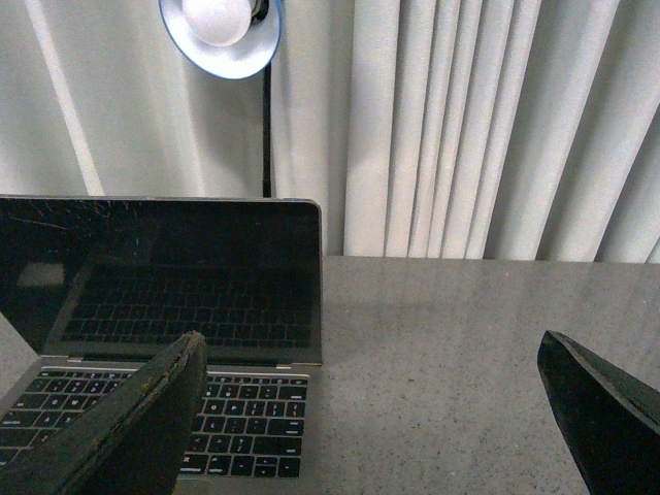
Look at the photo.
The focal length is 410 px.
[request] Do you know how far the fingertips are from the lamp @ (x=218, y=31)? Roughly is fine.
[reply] approx 35 cm
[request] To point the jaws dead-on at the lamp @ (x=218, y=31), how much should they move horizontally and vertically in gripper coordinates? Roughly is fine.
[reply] left: 11 cm; up: 6 cm
